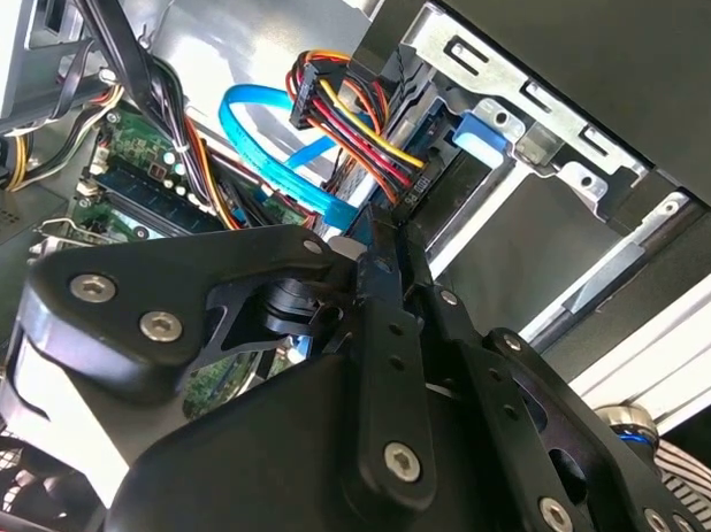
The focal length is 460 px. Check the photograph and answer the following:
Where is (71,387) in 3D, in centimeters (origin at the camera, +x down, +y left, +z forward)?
(1.8, 4.3, 6.8)

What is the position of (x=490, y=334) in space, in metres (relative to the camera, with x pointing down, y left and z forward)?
(0.018, -0.036, 0.121)

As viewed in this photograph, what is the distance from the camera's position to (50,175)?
0.329 meters

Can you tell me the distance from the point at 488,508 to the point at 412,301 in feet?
0.221

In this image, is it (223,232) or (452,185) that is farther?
(452,185)

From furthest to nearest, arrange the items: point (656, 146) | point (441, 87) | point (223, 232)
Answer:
point (441, 87), point (656, 146), point (223, 232)

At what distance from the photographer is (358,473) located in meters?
0.062

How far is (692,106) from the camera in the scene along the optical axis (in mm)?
118

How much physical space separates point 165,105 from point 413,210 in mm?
147

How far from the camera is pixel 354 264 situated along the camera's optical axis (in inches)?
4.83

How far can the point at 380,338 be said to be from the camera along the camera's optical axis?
89mm

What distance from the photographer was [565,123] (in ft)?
0.420

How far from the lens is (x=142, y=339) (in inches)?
2.76

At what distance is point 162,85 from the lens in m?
0.222

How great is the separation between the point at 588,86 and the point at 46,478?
39.0cm

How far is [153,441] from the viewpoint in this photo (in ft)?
0.221

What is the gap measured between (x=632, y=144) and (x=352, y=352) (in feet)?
0.325

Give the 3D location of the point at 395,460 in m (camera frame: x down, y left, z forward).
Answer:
(0.028, -0.006, 0.066)

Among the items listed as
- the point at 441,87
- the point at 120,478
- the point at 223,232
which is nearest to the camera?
the point at 120,478

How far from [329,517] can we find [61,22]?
0.319 m

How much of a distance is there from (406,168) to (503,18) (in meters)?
0.055

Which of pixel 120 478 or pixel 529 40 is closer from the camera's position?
pixel 120 478

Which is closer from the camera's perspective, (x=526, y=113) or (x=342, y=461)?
(x=342, y=461)
